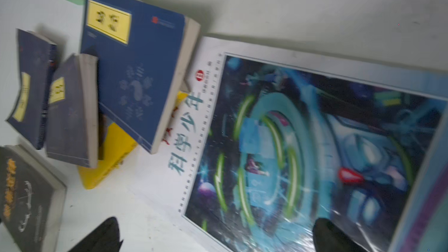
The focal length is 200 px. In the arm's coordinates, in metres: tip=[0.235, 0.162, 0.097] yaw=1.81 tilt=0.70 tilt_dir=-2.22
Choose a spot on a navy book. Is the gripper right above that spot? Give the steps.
Navy book: pixel (140, 38)
Going straight down, the gripper lands at: (261, 181)
Error right in the image ~ -0.123 m
Error up in the image ~ 0.134 m
Image right, in the arm's axes = (cos(yaw), sin(yaw)) = (cos(1.81), sin(1.81)) = (-0.237, 0.972)
Image up, in the arm's axes = (-sin(yaw), cos(yaw)) = (-0.972, -0.237)
Move = error right * image right + error up * image up = -0.123 * (-0.237, 0.972) + 0.134 * (-0.972, -0.237) = (-0.101, -0.151) m
Goal = tip + move = (0.235, 0.162) + (-0.101, -0.151) = (0.134, 0.011) m
Distance to move = sqrt((-0.101)**2 + (-0.151)**2) = 0.182 m
Lined up (within 0.02 m)? 0.182 >= 0.02, so no
